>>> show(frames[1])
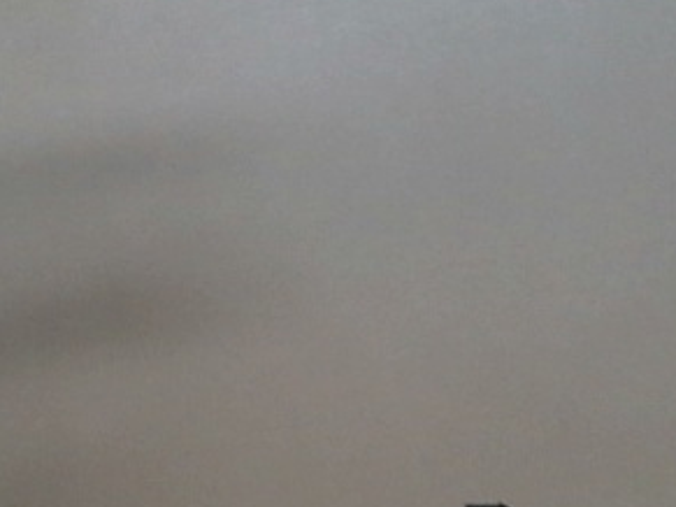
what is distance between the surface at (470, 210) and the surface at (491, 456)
17.6 cm

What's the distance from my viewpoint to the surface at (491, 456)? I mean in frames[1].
64.7 cm

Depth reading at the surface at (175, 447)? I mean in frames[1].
62.0 cm

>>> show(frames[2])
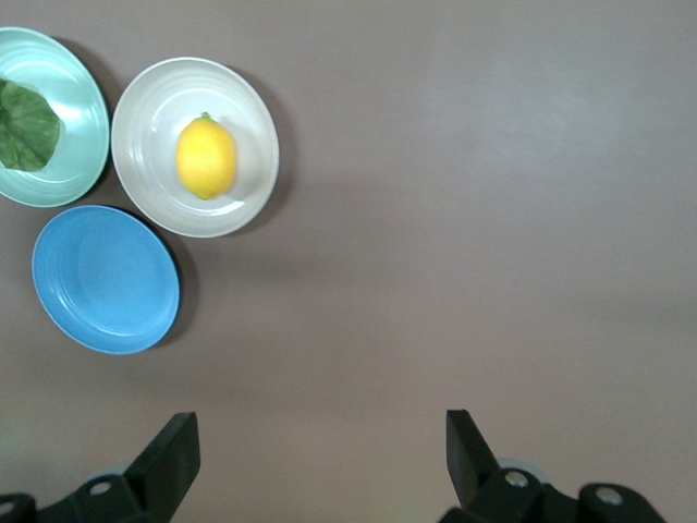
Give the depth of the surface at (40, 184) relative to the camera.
52.7 cm

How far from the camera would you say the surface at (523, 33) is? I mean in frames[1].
58.0 cm

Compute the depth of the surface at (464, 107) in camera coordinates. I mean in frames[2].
45.8 cm

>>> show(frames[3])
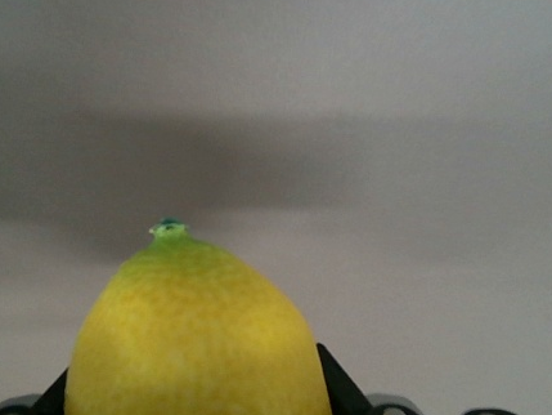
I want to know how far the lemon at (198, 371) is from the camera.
9.8 cm

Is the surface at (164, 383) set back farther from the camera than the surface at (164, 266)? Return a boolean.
false

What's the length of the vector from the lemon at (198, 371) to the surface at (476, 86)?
16.5 cm

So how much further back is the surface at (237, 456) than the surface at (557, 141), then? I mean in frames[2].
15.1 cm

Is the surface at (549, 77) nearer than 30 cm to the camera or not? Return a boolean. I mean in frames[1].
false

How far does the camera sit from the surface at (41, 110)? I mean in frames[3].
19.0 cm

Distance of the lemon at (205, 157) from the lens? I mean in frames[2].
44.3 cm

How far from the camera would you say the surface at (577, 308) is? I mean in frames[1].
62.8 cm

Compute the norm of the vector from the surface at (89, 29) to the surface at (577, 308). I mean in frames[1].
37.2 cm

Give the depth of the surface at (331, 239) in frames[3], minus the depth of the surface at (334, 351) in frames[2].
-30.4 cm

